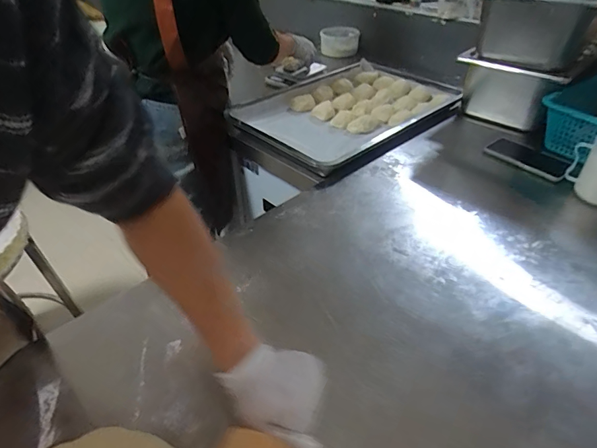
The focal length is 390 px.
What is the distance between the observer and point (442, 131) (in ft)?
3.31

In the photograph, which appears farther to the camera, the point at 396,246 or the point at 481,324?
the point at 396,246

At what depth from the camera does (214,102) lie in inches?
42.18

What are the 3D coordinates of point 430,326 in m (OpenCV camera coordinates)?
(0.182, 0.141, 0.543)

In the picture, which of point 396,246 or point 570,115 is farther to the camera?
point 570,115

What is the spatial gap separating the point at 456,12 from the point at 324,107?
54.1cm

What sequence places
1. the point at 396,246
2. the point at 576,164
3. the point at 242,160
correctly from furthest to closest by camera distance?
the point at 242,160 → the point at 576,164 → the point at 396,246

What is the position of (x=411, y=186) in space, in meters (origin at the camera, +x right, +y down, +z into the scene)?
(0.323, -0.107, 1.124)

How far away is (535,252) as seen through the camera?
646 millimetres

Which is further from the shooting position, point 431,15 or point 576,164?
point 431,15

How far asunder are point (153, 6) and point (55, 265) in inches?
29.54

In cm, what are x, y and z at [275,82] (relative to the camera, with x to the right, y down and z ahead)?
(-7.6, -46.8, 130.2)

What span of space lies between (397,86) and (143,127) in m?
1.01

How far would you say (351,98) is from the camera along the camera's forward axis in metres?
1.14

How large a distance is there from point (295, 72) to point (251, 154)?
0.45 meters

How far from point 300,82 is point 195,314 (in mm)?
1020

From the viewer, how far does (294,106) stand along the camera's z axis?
3.746 feet

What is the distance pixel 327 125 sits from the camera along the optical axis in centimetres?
103.7

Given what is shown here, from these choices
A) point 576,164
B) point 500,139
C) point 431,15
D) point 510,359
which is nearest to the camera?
point 510,359

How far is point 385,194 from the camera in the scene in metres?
0.78

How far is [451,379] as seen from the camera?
0.48 m

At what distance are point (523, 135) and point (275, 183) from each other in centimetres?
60.2

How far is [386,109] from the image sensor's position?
103.3 centimetres
